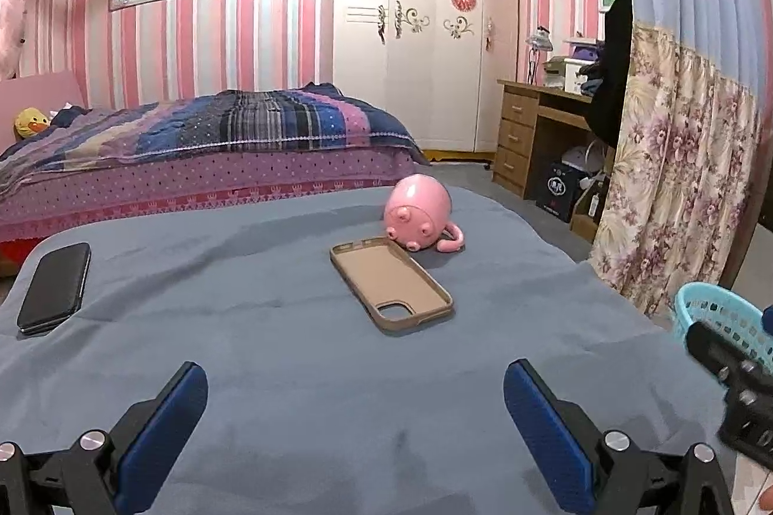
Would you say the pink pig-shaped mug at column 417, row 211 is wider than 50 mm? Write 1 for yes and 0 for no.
1
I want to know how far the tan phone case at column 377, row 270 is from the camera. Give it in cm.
37.3 cm.
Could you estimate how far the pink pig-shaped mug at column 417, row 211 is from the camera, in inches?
15.3 in.
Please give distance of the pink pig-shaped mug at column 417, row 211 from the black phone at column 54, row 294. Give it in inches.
16.1 in.
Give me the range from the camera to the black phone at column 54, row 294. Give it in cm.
28.8 cm.
